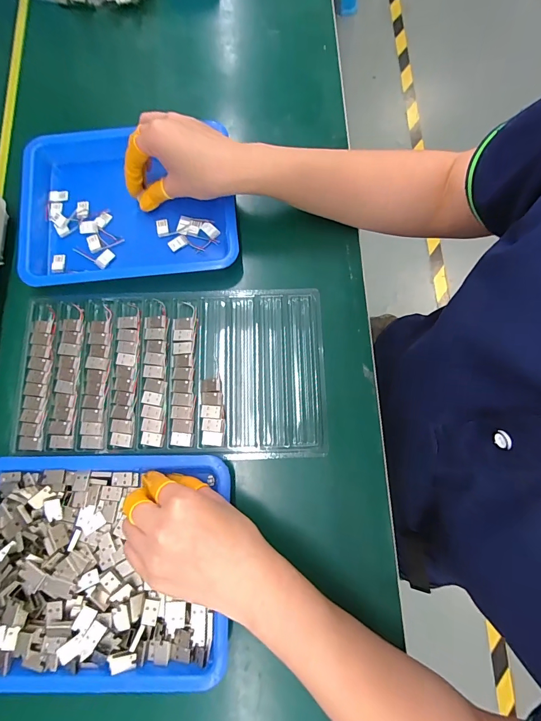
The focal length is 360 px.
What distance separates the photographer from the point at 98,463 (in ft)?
1.025

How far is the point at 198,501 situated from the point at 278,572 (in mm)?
75

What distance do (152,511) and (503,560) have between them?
224 mm

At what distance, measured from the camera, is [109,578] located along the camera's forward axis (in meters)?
0.297

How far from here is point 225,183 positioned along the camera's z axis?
1.061 feet

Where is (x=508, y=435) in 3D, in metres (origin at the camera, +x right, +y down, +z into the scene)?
(0.131, 0.041, 0.198)

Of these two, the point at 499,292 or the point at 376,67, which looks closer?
the point at 499,292

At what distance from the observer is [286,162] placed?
323 millimetres

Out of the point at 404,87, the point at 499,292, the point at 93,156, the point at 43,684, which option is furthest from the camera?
the point at 404,87

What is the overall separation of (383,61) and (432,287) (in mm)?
934

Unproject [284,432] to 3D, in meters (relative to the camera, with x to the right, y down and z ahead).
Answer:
(0.013, 0.068, 0.337)

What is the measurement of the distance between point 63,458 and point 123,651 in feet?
0.523

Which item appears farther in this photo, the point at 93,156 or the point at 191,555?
the point at 93,156

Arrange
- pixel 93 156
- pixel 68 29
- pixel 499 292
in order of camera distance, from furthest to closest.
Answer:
pixel 68 29 → pixel 93 156 → pixel 499 292

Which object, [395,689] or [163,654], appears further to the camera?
[163,654]

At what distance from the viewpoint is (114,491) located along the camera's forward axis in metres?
0.318

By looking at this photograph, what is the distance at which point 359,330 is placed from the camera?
360 mm

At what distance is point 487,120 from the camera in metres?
1.645

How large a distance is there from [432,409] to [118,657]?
1.009 ft

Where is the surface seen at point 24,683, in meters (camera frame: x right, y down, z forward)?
(-0.189, 0.247, 0.274)

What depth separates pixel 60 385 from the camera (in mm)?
343

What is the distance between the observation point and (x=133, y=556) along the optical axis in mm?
254

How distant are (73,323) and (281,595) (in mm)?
304
